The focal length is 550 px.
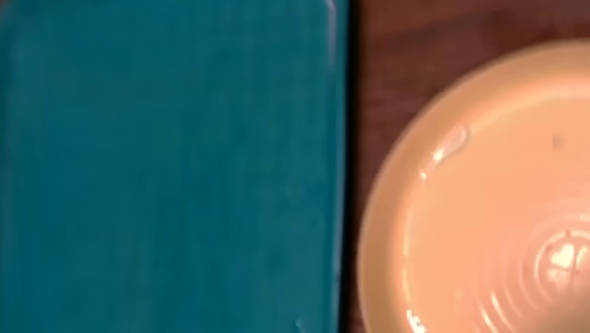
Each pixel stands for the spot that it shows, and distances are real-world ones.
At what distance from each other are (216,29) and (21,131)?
18.0 cm

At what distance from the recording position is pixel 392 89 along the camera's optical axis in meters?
0.275

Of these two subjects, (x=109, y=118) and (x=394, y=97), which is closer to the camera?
(x=394, y=97)

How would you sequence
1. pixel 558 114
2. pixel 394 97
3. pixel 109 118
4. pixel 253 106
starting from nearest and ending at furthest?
pixel 558 114 → pixel 394 97 → pixel 253 106 → pixel 109 118

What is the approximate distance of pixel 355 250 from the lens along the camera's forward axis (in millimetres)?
276

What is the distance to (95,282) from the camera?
37.5 cm

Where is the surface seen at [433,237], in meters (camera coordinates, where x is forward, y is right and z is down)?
(0.244, 0.063, 0.032)

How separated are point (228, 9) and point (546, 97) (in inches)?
7.69

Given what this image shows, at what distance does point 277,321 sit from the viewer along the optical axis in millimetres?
297

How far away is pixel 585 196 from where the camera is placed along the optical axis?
213mm

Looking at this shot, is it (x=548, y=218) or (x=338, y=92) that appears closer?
(x=548, y=218)

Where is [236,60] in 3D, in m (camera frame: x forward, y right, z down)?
(0.328, -0.032, -0.060)

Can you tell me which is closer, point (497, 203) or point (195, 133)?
point (497, 203)

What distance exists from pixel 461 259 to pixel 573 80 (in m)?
0.090

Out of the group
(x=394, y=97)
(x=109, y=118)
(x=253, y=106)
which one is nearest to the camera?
(x=394, y=97)

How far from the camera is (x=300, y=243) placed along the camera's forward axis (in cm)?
29.4

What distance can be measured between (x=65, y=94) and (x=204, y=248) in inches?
6.29

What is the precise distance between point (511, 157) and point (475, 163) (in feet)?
0.051

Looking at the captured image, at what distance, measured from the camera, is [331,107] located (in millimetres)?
287

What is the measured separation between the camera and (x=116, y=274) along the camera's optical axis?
366 millimetres

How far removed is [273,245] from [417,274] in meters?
0.088

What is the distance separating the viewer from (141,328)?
35.0cm

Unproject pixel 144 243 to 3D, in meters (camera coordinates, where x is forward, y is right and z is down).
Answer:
(0.355, -0.090, 0.048)
